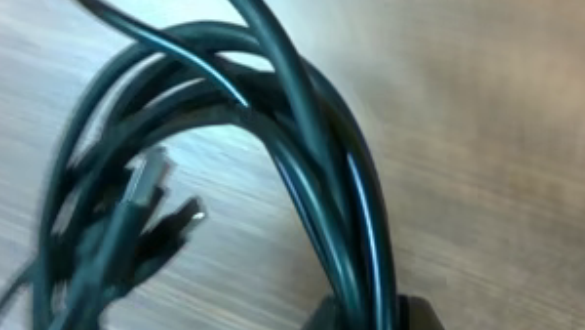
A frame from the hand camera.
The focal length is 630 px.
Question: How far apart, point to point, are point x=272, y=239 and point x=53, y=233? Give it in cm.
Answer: 7.4 cm

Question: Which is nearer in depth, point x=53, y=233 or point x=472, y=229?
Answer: point x=53, y=233

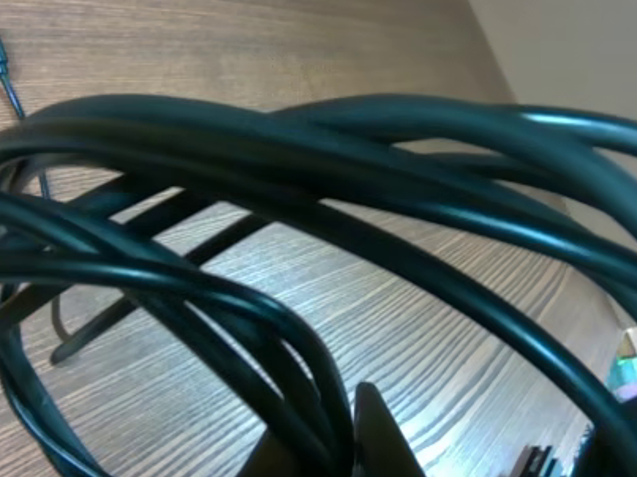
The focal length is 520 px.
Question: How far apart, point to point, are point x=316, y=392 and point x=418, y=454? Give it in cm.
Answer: 36.1 cm

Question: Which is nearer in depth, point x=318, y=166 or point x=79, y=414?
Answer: point x=318, y=166

